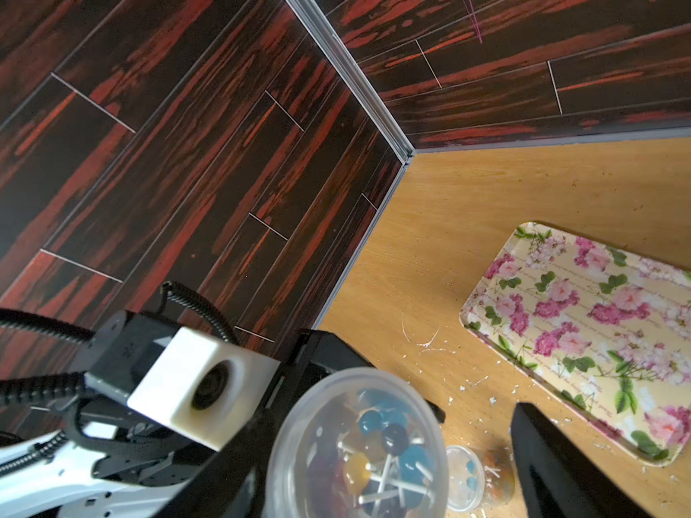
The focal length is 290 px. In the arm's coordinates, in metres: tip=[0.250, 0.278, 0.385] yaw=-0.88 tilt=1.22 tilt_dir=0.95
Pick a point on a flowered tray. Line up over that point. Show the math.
Flowered tray: at (627, 333)
Where the gripper would land: (577, 485)
Offset right in the picture: about 0.111 m
Offset up in the picture: about 0.145 m
Picture right, in the arm's axes = (cos(yaw), sin(yaw)) = (cos(-0.88), sin(-0.88)) = (0.637, -0.771)
Picture up, in the arm's axes = (-sin(yaw), cos(yaw)) = (0.771, 0.637)
Move = offset right * picture right + offset up * picture up = 0.111 * (0.637, -0.771) + 0.145 * (0.771, 0.637) = (0.183, 0.007) m
New position = tip + move = (0.250, 0.278) + (0.183, 0.007) = (0.433, 0.285) m
Length of the move = sqrt(0.183^2 + 0.007^2) = 0.183 m
Lined up before the move (within 0.02 m)? 0.183 >= 0.02, so no
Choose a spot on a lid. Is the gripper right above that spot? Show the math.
Lid: at (466, 470)
Where the gripper would land: (577, 485)
Offset right in the picture: about -0.088 m
Offset up in the picture: about 0.009 m
Picture right, in the arm's axes = (cos(yaw), sin(yaw)) = (cos(-0.88), sin(-0.88)) = (0.637, -0.771)
Picture up, in the arm's axes = (-sin(yaw), cos(yaw)) = (0.771, 0.637)
Move = offset right * picture right + offset up * picture up = -0.088 * (0.637, -0.771) + 0.009 * (0.771, 0.637) = (-0.049, 0.074) m
New position = tip + move = (0.250, 0.278) + (-0.049, 0.074) = (0.201, 0.352) m
Length of the move = sqrt((-0.049)^2 + 0.074^2) = 0.089 m
Lined up (within 0.02 m)? 0.089 >= 0.02, so no
